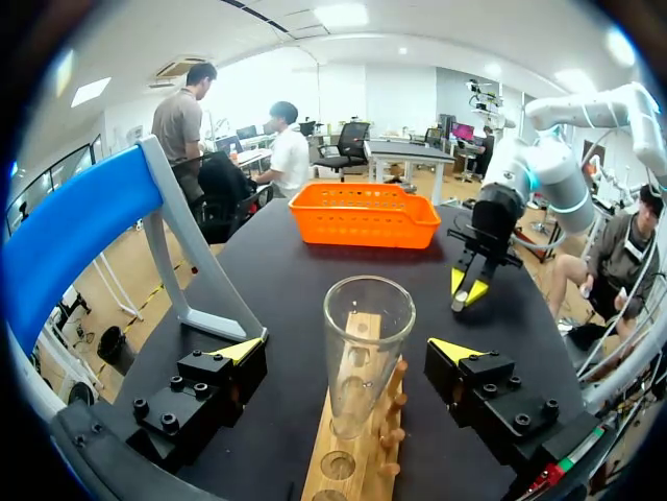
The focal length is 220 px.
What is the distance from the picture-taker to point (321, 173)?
3.61 meters

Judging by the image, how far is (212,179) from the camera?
0.97m

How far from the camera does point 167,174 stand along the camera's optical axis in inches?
5.58

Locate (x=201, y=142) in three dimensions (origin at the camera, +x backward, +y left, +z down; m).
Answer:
(-1.865, 1.620, -1.351)

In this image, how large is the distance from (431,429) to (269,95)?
5916 mm

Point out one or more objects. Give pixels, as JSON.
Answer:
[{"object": "clear glass test tube", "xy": [365, 344]}, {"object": "wooden rack", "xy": [350, 459]}]

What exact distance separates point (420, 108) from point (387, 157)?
12.430ft

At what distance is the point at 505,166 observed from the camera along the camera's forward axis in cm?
28.8

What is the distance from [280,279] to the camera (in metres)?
0.37

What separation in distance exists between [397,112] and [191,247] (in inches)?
204.21

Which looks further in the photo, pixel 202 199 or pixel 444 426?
pixel 202 199

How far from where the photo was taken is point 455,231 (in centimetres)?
31.8

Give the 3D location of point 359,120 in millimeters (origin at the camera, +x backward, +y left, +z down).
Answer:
(-3496, -278, -2598)

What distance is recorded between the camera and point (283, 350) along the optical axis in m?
0.26

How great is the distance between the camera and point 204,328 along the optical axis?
270 millimetres

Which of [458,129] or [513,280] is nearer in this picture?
[513,280]

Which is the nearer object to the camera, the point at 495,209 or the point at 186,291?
the point at 495,209

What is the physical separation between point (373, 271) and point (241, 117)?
598.9 cm
